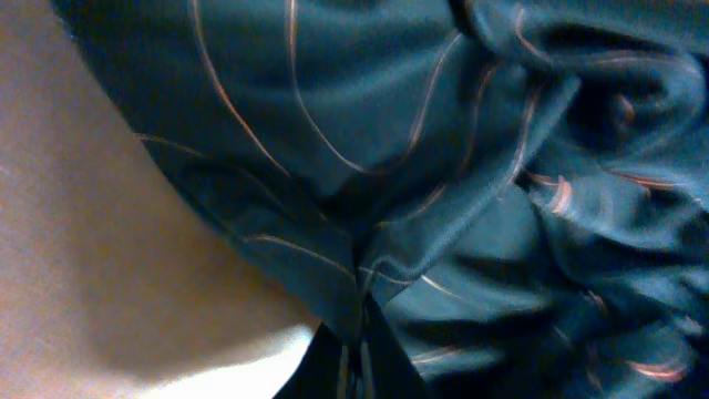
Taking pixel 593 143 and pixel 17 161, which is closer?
pixel 17 161

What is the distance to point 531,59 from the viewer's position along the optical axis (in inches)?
3.88

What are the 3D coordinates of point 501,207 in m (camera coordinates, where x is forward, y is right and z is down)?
(0.108, 0.045, 0.003)

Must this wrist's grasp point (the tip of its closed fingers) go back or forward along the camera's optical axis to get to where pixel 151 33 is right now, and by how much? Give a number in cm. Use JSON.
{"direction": "back", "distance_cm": 1.9}

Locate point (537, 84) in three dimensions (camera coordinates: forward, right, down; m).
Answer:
(0.100, 0.052, -0.032)

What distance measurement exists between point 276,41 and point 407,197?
2.01 inches

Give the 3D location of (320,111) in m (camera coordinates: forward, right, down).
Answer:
(0.087, -0.007, -0.021)

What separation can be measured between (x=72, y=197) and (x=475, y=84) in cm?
10.6

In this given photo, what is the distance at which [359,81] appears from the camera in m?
0.089

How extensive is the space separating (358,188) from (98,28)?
0.068m

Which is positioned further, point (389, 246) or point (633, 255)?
point (633, 255)

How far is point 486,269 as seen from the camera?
0.110 meters

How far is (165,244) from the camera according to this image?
9.0 centimetres

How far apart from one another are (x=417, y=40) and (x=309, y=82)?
0.100ft

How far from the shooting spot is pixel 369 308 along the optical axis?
82mm

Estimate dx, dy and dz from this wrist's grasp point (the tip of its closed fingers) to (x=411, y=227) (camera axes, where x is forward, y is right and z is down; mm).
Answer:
(3, 16, -27)

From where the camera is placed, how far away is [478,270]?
10.9 centimetres

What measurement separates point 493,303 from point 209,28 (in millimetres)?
109

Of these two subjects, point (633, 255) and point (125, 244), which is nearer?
point (125, 244)

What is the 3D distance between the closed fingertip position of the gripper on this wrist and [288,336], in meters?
0.019

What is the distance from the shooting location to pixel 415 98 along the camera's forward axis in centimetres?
9.4

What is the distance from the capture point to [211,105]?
8.0 centimetres

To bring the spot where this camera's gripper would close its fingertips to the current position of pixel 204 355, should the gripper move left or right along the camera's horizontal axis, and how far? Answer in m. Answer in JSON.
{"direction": "left", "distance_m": 0.040}

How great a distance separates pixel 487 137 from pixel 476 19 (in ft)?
0.105

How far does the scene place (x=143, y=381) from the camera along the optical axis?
0.310 feet
